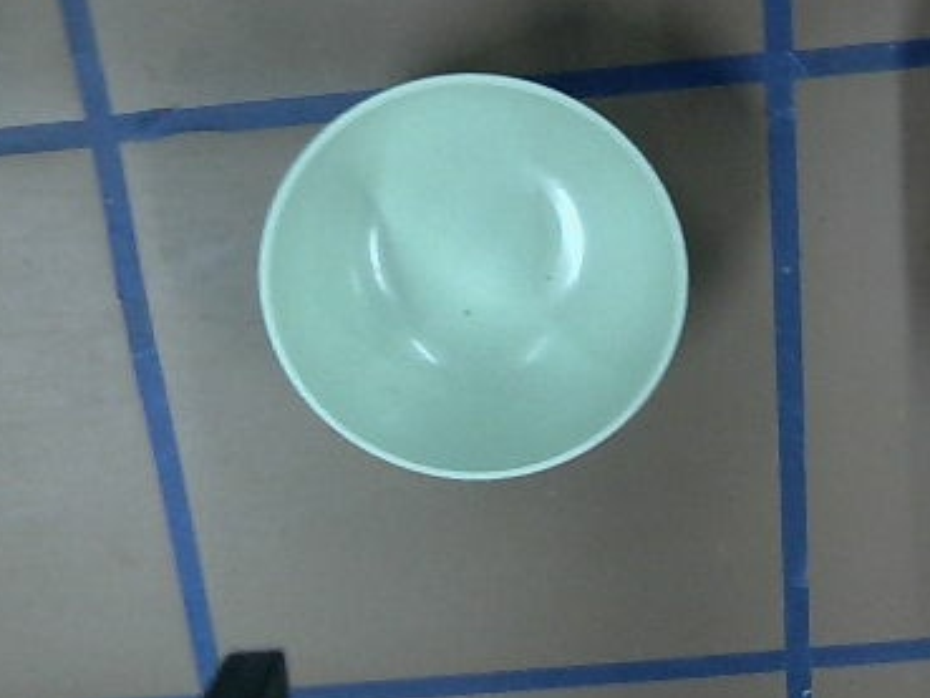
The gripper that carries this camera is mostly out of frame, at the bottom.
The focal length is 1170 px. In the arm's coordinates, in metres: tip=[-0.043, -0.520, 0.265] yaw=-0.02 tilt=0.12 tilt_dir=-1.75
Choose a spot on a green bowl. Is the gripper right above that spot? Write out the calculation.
Green bowl: pixel (477, 250)
Spot straight below the gripper: (601, 256)
Error right in the picture ~ -0.044 m
Error up in the picture ~ -0.001 m
Picture right, in the arm's axes = (cos(yaw), sin(yaw)) = (cos(-0.02), sin(-0.02)) = (1.000, -0.020)
Picture up, in the arm's axes = (-sin(yaw), cos(yaw)) = (0.020, 1.000)
Move = error right * picture right + error up * picture up = -0.044 * (1.000, -0.020) + (-0.001) * (0.020, 1.000) = (-0.044, 0.000) m
Target = tip + move = (-0.043, -0.520) + (-0.044, 0.000) = (-0.087, -0.520) m
Distance to move = sqrt((-0.044)**2 + 0.000**2) = 0.044 m
Lined up (within 0.02 m)? 0.044 >= 0.02, so no
